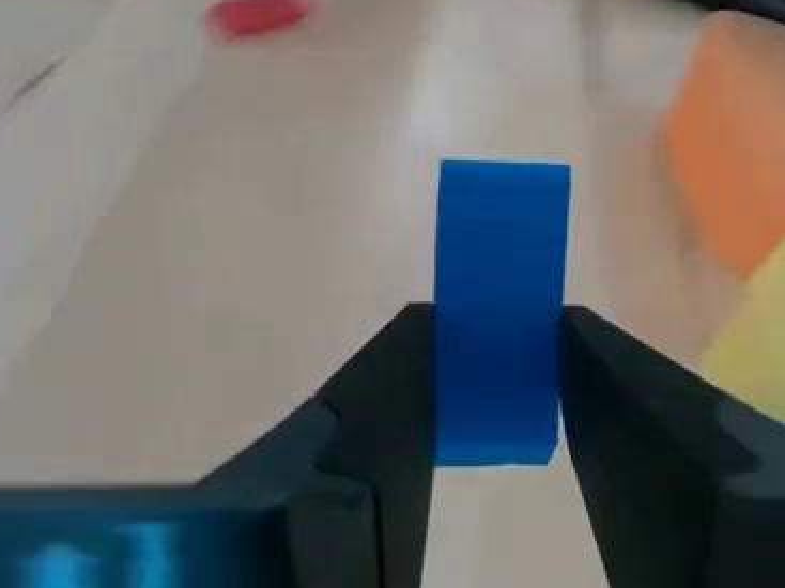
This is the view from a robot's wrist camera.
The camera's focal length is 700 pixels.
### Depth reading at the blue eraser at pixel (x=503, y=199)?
10.3 cm

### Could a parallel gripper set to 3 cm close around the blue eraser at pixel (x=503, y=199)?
yes

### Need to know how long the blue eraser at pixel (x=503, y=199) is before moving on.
4.4 cm

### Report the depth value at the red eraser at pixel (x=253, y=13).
33.6 cm

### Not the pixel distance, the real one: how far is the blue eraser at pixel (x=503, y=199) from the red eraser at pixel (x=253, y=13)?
27.3 cm

